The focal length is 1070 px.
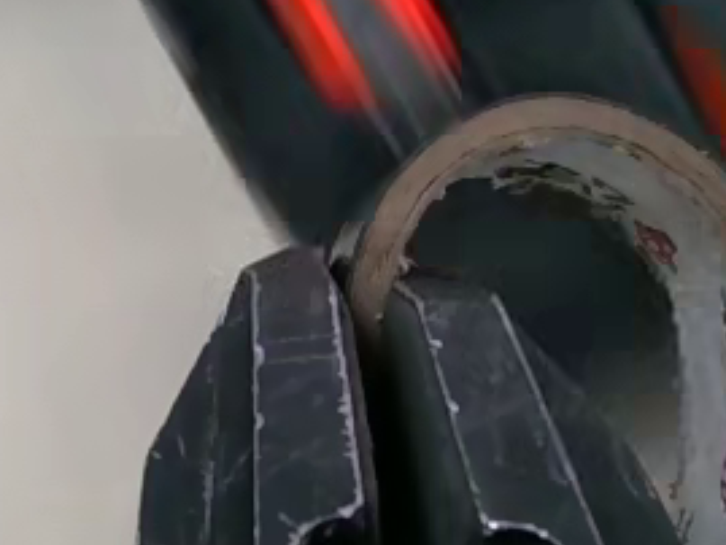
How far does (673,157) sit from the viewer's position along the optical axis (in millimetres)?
111

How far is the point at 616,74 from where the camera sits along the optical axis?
0.629 ft

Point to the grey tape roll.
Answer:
(657,308)

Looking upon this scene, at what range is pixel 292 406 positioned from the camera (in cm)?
7.0

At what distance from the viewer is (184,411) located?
0.075 meters

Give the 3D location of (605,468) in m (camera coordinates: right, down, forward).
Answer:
(0.015, 0.012, 0.068)

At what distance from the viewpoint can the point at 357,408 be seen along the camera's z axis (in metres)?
0.070

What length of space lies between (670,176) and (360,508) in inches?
2.49

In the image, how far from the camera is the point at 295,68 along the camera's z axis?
0.196 metres

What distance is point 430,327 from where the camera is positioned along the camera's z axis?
0.077 metres

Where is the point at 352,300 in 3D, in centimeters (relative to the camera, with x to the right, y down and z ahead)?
(-0.1, 0.2, 8.8)

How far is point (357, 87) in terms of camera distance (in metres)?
0.193

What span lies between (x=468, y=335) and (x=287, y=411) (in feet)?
0.049
